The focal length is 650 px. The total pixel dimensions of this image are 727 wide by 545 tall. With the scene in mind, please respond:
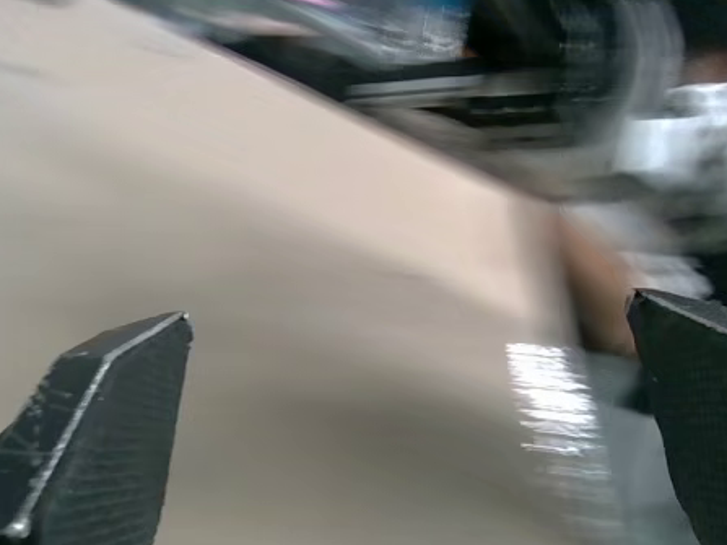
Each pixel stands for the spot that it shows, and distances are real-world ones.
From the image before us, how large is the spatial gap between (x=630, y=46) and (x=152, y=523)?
170 millimetres

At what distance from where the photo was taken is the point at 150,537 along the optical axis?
8.0cm

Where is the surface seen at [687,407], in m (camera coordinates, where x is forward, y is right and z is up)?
(0.085, 0.043, -0.018)

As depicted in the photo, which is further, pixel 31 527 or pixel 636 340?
pixel 636 340

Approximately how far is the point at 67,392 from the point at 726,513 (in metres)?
0.077

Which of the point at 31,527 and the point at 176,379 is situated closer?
the point at 31,527

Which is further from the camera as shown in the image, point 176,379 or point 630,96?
point 630,96

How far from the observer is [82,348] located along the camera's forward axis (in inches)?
2.95

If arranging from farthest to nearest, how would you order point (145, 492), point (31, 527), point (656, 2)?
point (656, 2), point (145, 492), point (31, 527)

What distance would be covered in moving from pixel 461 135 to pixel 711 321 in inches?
4.88

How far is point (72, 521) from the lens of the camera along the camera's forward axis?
2.37 inches

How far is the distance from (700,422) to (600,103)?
12.7cm

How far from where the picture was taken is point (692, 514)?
0.084m

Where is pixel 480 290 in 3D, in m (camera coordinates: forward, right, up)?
(0.395, 0.071, -0.011)

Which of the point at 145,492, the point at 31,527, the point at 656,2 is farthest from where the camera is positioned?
the point at 656,2

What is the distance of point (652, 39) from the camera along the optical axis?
0.182 metres

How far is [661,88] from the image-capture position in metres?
0.198

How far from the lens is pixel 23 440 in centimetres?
6.1

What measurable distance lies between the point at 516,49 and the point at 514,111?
0.68 inches

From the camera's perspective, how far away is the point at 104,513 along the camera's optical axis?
0.066m

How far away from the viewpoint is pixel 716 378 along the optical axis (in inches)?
3.07

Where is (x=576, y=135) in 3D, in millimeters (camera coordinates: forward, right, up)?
(194, 63, 41)
